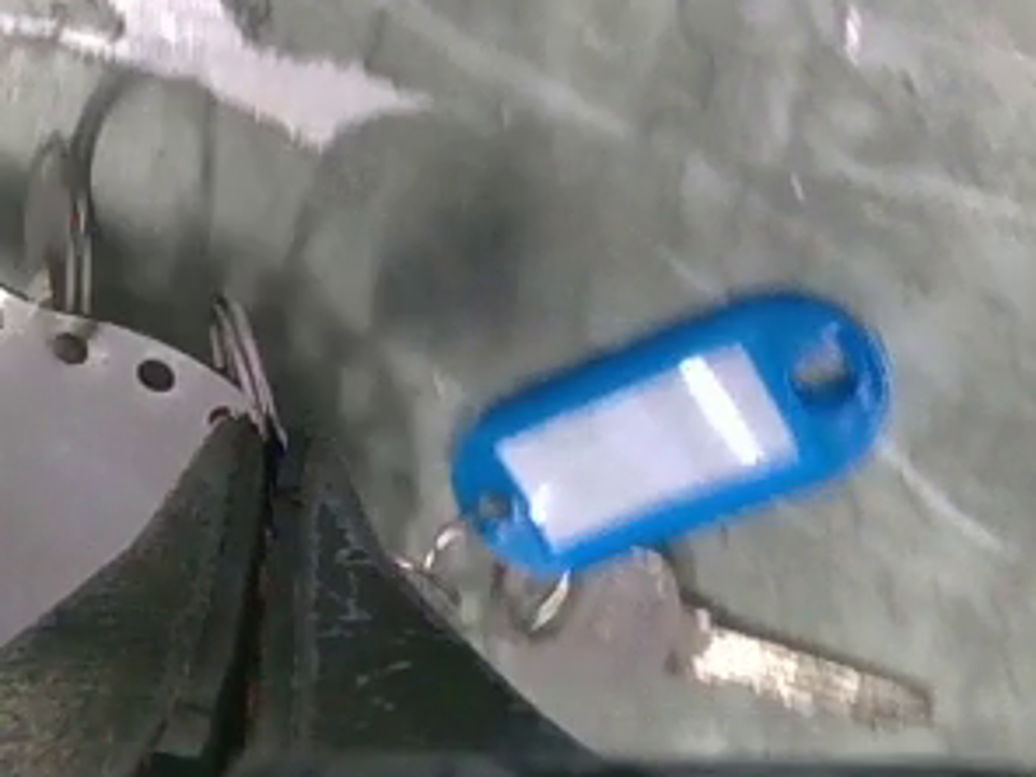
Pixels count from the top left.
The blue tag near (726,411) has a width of 2.2 cm.
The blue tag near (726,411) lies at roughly 15.7 cm from the camera.
